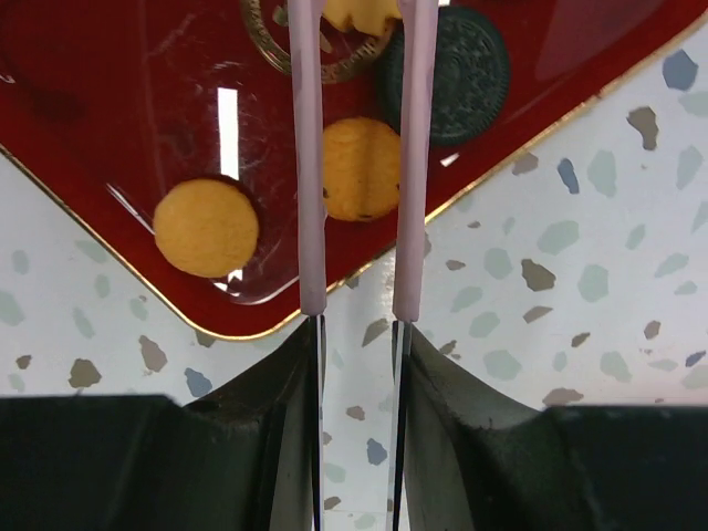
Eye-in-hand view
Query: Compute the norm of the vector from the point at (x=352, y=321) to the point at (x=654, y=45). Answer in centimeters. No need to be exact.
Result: Approx. 16 centimetres
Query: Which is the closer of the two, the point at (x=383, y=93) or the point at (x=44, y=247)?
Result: The point at (x=383, y=93)
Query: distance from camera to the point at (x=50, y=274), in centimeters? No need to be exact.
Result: Approx. 19 centimetres
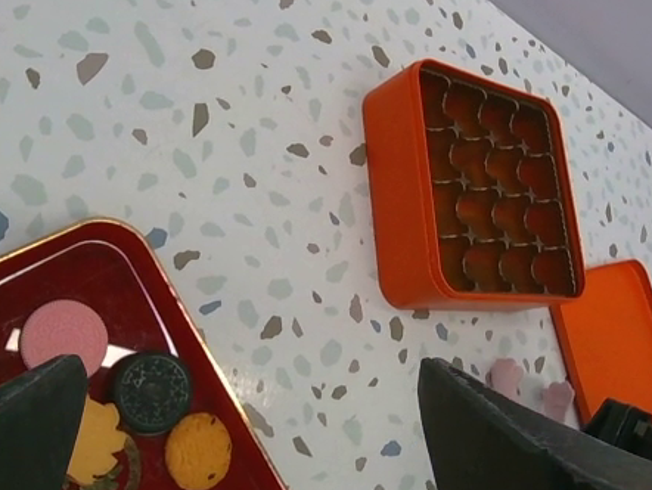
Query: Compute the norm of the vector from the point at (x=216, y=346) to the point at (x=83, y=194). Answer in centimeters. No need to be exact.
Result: Approx. 12 centimetres
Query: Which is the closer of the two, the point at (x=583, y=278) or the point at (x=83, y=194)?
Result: The point at (x=83, y=194)
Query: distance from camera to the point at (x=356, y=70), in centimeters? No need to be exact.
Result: Approx. 48 centimetres
